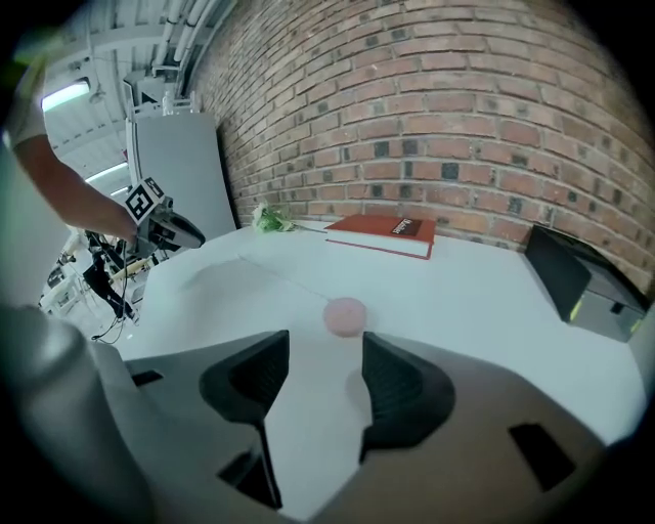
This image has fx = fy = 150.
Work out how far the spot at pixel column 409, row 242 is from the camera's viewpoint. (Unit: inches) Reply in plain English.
Measured from the camera, the spot at pixel column 409, row 242 is 10.9 inches away.
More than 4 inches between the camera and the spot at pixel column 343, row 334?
yes
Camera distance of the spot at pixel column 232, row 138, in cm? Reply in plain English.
From the viewpoint of this photo, the spot at pixel column 232, row 138 is 73.1 centimeters away.
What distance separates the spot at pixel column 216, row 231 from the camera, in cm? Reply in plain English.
From where the picture was taken, the spot at pixel column 216, row 231 is about 89.6 centimeters away.
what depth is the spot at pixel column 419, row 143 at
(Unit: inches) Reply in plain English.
Seen from the camera, the spot at pixel column 419, row 143 lies at a depth of 12.0 inches.
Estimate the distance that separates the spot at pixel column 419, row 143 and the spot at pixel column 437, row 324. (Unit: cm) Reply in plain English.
Between the spot at pixel column 419, row 143 and the spot at pixel column 437, row 324, the distance is 41.1 centimeters.
